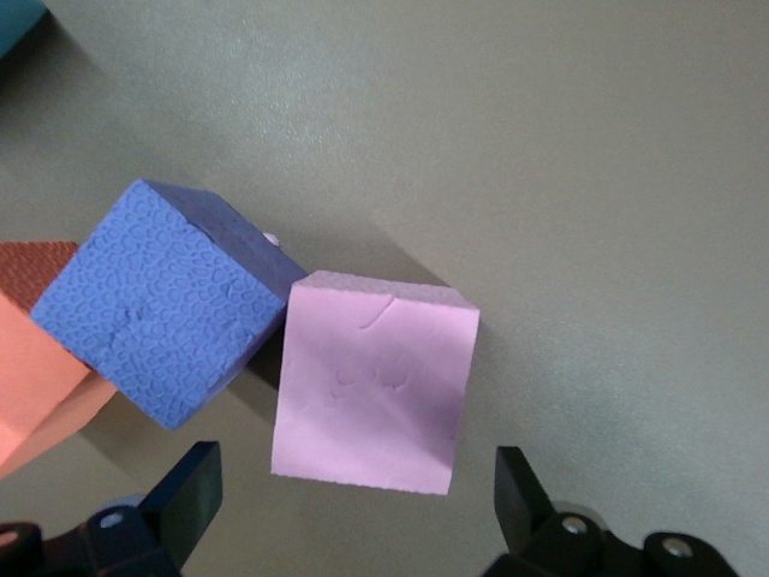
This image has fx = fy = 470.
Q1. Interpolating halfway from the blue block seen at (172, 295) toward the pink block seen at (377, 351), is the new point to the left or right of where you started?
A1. right

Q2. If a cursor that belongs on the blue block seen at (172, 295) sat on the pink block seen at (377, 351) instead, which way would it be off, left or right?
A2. right

